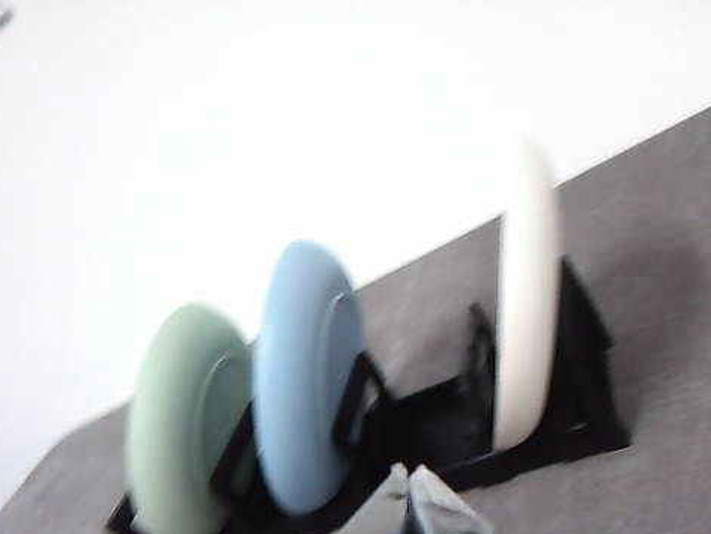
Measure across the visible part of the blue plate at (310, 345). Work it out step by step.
Actual span ≈ 17.6 cm
Opposite edges: (285, 511), (323, 249)
Span in the image = sqrt((323 - 285)^2 + (511 - 249)^2) = 265 px
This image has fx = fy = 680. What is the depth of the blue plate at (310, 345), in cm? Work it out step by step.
Depth = focal length * actual span / span in the image = 680 * 17.6 / 265 = 45.2 cm
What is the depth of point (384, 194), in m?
0.81
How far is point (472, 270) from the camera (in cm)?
72.1
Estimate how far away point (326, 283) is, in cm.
44.6
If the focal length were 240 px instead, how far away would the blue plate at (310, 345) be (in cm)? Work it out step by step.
Depth = focal length * actual span / span in the image = 240 * 17.6 / 265 = 15.9 cm
